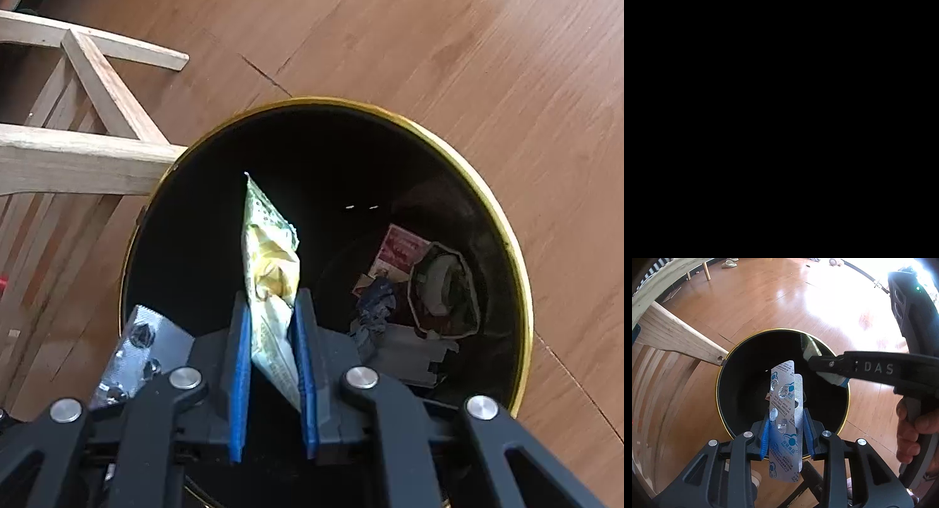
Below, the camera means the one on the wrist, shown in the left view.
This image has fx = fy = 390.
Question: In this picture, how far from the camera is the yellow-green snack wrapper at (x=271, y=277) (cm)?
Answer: about 12.4 centimetres

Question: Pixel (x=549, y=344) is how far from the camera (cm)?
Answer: about 36.2 centimetres

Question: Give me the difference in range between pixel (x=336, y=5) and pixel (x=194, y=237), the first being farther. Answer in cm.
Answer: about 22.5 centimetres

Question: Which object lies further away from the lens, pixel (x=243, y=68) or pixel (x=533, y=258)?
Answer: pixel (x=243, y=68)

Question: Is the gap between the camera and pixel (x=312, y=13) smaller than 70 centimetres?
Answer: yes

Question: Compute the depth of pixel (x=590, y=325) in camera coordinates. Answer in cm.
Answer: about 34.3 centimetres

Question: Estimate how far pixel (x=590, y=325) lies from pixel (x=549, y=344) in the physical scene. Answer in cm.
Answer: about 5.4 centimetres

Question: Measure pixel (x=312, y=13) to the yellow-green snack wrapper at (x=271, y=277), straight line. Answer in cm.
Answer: about 54.8 centimetres

